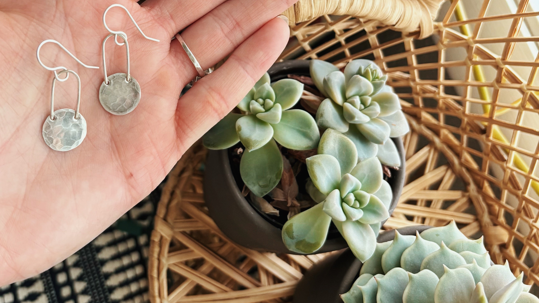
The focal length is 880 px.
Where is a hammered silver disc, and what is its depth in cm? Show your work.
Location: (64, 130)
Endpoints: (45, 141), (84, 118)
Size in pixels = √((84 − 45)² + (141 − 118)²) = 45 px
Physical size ≈ 1.5 cm
Depth = focal length × physical size / size in pixels = 880 × 1.5 / 45 = 29.3 cm
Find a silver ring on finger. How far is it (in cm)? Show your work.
Location: (193, 58)
Endpoints: (176, 34), (205, 75)
Size in pixels = √((205 − 176)² + (75 − 34)²) = 50 px
Physical size ≈ 1.8 cm
Depth = focal length × physical size / size in pixels = 880 × 1.8 / 50 = 31.7 cm
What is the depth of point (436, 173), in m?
0.345
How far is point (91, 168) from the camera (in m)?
0.284
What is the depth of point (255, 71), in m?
0.294
